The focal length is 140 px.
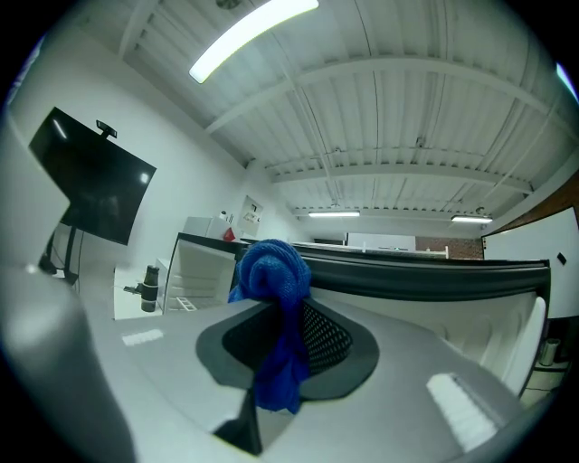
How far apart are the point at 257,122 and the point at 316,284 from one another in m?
2.22

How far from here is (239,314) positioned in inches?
2.69

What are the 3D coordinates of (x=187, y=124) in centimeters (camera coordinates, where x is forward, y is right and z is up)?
(133.5, -142.6, 143.8)

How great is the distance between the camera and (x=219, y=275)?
1.700 ft

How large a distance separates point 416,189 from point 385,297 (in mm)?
3137

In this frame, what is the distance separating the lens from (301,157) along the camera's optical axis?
2.18 metres

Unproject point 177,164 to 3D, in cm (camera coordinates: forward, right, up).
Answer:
(134.6, -144.2, 82.0)

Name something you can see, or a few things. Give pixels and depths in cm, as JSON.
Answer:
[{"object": "bunched blue cloth", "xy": [284, 282], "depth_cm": 9.3}]

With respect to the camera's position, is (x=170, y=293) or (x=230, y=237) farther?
(x=230, y=237)

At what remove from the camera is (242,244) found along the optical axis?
15.9 centimetres

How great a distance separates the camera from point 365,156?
1.80 m

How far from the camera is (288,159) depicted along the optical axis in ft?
7.49

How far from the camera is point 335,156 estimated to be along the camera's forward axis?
6.531ft

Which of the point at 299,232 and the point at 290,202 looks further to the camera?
the point at 299,232

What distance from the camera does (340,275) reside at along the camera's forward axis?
0.10 metres

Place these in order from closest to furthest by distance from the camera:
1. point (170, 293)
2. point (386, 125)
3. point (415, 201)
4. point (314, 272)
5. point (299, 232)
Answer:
point (314, 272)
point (170, 293)
point (386, 125)
point (415, 201)
point (299, 232)

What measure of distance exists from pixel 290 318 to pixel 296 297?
0.02m

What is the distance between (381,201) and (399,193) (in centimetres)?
48.6
